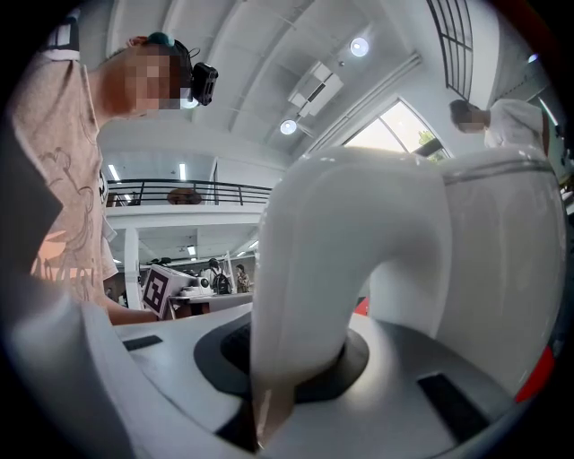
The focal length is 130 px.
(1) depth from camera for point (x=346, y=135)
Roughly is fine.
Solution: 12 feet
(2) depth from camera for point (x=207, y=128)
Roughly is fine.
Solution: 12 feet
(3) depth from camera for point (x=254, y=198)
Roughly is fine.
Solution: 13 feet
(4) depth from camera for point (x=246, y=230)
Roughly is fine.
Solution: 13 feet
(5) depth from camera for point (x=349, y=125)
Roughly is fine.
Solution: 11 feet
